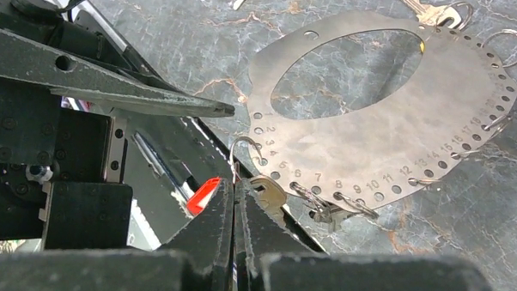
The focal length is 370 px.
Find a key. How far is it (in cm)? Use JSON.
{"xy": [431, 14], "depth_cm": 25.0}
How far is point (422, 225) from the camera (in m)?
0.233
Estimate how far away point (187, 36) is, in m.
0.404
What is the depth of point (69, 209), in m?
0.199
